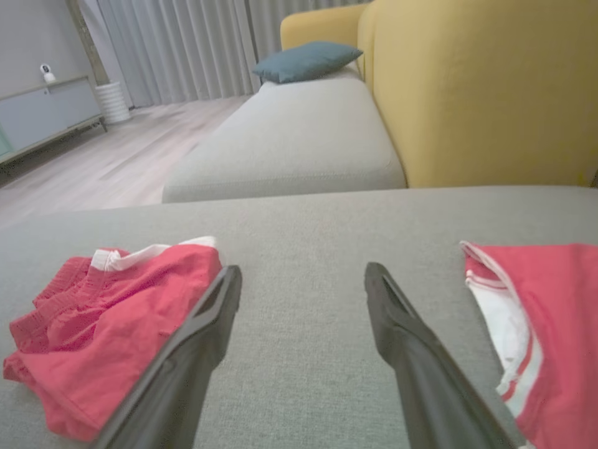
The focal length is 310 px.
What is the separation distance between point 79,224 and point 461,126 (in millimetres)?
652

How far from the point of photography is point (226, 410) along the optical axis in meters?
0.209

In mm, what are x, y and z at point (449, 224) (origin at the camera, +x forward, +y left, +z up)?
(362, -178, 0)

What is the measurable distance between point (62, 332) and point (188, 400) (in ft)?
0.813

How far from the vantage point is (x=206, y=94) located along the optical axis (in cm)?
378.0

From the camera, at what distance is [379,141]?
2.445ft

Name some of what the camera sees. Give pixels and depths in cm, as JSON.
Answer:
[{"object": "garment", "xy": [104, 323], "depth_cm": 23.1}, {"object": "yellow backrest", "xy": [497, 88], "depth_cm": 47.2}]

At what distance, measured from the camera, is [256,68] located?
184.9 cm

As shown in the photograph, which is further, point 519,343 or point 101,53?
point 101,53

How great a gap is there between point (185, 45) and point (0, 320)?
3.948m

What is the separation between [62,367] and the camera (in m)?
0.212

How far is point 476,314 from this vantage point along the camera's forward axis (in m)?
0.246

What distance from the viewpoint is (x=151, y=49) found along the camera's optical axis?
3.596 metres

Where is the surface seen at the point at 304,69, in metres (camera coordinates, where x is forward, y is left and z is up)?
(1.591, -0.030, 0.772)

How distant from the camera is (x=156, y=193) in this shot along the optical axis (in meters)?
1.532

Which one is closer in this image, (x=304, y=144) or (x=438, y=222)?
(x=438, y=222)

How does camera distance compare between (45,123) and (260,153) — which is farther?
(45,123)

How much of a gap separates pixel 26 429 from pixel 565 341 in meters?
0.390
